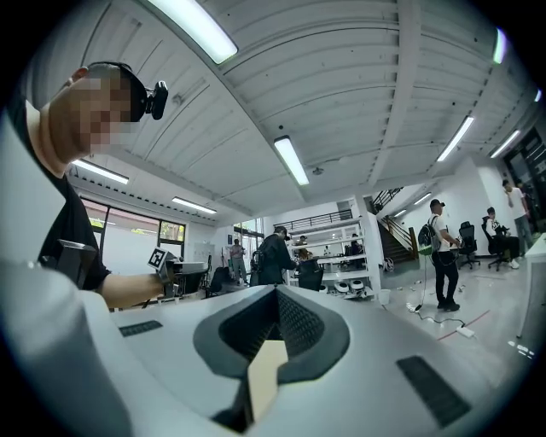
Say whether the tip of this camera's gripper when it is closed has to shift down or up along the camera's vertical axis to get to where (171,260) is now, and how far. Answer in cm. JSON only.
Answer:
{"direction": "down", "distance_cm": 6.8}

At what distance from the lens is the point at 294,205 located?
12.565ft

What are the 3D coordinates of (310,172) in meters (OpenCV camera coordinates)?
(0.752, -1.012, 2.578)

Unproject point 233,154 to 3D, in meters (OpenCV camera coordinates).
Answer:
(-0.689, -1.083, 1.932)

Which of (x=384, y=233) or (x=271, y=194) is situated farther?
(x=384, y=233)

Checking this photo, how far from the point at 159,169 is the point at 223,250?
395.4 centimetres

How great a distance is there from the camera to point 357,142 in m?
1.75

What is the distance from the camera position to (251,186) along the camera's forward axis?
2.89m

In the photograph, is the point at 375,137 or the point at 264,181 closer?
the point at 375,137

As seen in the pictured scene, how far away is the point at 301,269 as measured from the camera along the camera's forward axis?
1563 millimetres

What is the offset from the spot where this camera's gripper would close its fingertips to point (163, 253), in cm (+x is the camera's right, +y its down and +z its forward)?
(-33.6, 4.9, 20.9)

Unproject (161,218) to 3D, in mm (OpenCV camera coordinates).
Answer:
(-3691, -60, 3399)

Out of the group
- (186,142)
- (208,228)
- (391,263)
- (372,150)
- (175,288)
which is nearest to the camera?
(175,288)

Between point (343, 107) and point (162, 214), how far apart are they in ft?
16.95

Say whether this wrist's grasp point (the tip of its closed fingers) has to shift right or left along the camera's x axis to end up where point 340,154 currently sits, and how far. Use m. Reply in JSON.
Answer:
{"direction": "right", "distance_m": 1.210}

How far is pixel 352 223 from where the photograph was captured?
2919 mm

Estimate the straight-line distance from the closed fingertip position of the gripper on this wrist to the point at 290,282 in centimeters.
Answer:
326.5

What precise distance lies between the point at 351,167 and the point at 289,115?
1809 mm

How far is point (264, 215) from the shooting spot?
13.785 feet

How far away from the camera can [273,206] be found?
410.9 centimetres

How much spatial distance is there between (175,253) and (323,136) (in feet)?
16.99

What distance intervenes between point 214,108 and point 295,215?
22.473ft

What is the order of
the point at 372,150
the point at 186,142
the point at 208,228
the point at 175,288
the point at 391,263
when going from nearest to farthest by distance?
1. the point at 175,288
2. the point at 186,142
3. the point at 372,150
4. the point at 391,263
5. the point at 208,228

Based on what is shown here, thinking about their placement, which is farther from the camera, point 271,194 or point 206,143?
point 271,194

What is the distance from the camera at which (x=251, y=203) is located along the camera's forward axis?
12.571ft

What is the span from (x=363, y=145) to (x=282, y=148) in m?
1.55

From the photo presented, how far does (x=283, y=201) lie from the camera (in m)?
3.84
